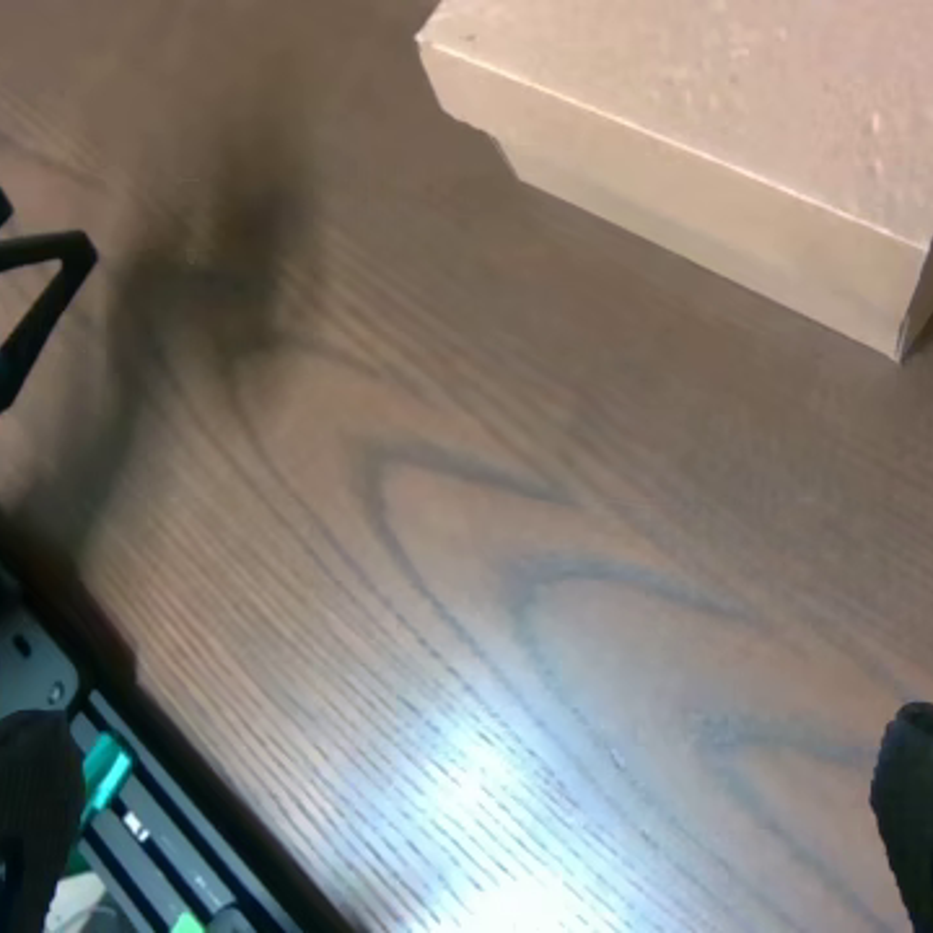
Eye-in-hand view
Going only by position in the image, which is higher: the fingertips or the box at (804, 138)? the box at (804, 138)
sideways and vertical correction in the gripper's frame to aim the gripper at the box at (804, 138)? right by 0.10 meters; up by 0.06 meters
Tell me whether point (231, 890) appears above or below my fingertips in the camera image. below
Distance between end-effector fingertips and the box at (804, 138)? 0.22 meters
